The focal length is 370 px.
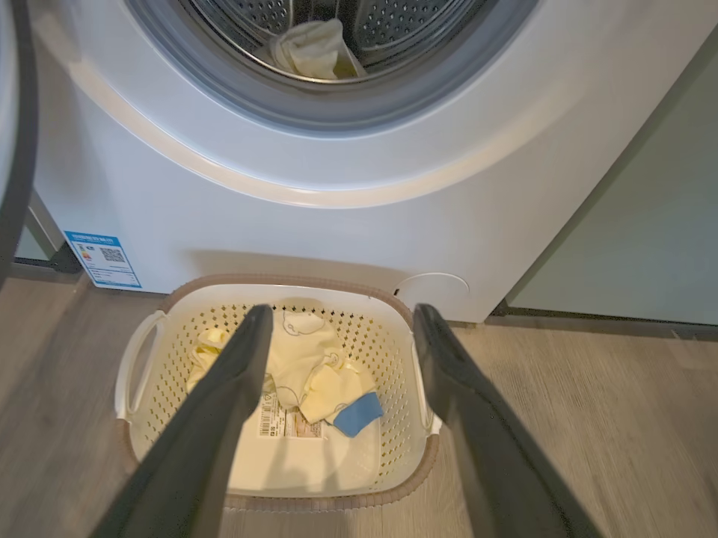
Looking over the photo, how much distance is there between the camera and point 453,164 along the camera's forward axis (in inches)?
14.38

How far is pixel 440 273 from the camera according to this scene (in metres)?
0.49

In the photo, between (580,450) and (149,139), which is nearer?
(149,139)

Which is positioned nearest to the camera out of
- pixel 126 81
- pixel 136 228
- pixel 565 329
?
pixel 126 81

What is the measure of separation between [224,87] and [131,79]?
8.2 centimetres

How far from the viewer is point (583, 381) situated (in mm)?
593

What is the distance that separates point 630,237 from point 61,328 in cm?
77.0

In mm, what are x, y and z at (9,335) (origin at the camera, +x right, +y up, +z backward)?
(-501, -97, -487)

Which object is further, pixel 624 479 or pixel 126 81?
pixel 624 479

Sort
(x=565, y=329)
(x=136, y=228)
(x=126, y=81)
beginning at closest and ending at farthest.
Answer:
(x=126, y=81)
(x=136, y=228)
(x=565, y=329)

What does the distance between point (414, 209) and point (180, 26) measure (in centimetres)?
27.3

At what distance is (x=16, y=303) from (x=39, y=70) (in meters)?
0.41

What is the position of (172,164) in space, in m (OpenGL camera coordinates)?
(-0.187, 0.105, -0.354)

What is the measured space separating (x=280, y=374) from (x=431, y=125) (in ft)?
1.01

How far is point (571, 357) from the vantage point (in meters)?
0.62

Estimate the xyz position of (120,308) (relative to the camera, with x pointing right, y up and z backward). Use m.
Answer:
(-0.363, -0.061, -0.539)

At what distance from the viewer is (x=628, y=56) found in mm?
276

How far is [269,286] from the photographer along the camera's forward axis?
1.440 ft

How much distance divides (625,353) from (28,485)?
890 millimetres

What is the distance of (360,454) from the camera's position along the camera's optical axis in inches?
18.12

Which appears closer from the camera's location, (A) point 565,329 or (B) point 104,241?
(B) point 104,241

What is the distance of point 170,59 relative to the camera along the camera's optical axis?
296 mm

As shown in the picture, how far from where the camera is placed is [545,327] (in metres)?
0.65
